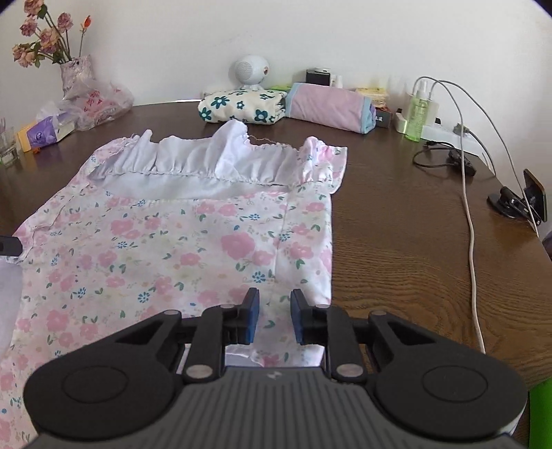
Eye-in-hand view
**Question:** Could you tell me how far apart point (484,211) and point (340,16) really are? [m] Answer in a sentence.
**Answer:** As the crow flies, point (484,211) to point (340,16) is 0.509 m.

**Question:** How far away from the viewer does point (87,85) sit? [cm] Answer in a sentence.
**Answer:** From the lens, point (87,85) is about 61.9 cm away.

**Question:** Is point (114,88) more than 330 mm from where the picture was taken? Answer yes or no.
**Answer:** yes

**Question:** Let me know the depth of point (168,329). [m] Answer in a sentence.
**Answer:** Point (168,329) has a depth from the camera of 0.075 m.

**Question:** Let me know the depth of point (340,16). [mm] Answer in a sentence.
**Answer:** Relative to the camera, point (340,16) sits at a depth of 420 mm.

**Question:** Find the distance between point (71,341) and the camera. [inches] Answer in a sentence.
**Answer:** Relative to the camera, point (71,341) sits at a depth of 4.8 in.

